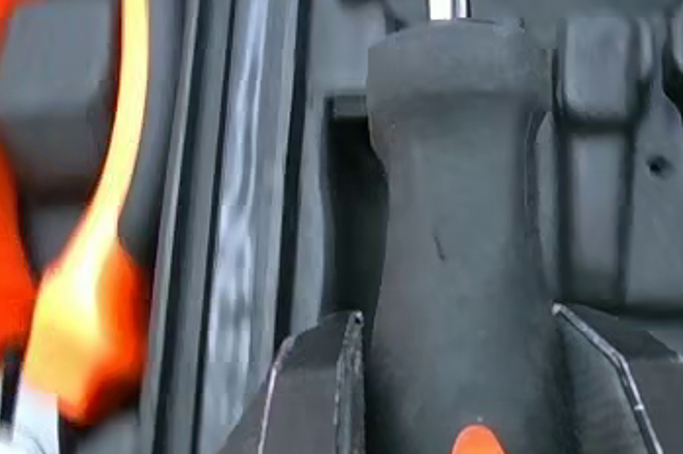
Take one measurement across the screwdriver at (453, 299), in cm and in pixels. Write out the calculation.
True size ≈ 2.0 cm
Opposite edges: (378, 301), (550, 297)
Apparent size = √((550 - 378)² + (301 - 297)²) = 172 px
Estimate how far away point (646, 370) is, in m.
0.077
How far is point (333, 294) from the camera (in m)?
0.126
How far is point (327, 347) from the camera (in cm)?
8.7
